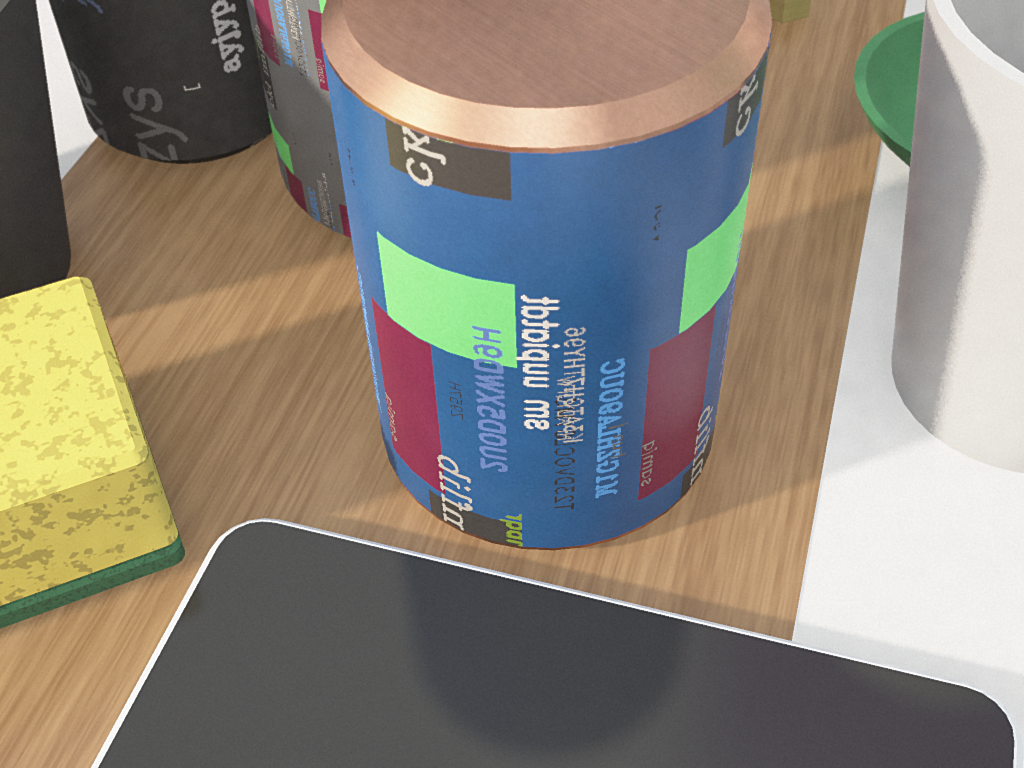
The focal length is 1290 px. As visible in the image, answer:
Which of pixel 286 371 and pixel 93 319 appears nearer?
pixel 93 319

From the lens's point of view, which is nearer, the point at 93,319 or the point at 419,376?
the point at 419,376

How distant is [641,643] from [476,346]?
0.220 ft

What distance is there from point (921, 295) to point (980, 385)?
0.022m

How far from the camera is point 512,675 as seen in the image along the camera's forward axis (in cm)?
24.0

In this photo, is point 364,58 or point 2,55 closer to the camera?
point 364,58

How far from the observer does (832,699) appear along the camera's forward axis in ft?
0.771

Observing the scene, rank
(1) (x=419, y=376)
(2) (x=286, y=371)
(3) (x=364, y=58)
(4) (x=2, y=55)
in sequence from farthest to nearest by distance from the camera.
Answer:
(2) (x=286, y=371) → (4) (x=2, y=55) → (1) (x=419, y=376) → (3) (x=364, y=58)

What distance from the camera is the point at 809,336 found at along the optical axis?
0.308 meters

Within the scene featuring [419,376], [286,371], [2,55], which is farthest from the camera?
[286,371]

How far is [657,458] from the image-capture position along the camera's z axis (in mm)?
252

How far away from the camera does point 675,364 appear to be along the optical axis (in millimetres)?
234

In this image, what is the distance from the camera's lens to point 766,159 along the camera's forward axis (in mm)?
353

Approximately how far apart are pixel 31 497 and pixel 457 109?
11.2cm

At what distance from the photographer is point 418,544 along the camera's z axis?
270 mm

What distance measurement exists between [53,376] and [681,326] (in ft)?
0.408

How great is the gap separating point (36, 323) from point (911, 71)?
0.798ft

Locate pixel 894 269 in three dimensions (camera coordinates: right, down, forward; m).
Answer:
(0.096, -0.029, 0.323)

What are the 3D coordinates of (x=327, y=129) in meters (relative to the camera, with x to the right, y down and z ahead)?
(-0.043, -0.060, 0.303)

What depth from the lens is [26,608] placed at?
0.257 m

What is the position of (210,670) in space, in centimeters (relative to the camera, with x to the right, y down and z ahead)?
(-5.7, 5.4, 24.2)

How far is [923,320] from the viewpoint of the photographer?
0.269 m

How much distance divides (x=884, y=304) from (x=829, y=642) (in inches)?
3.87
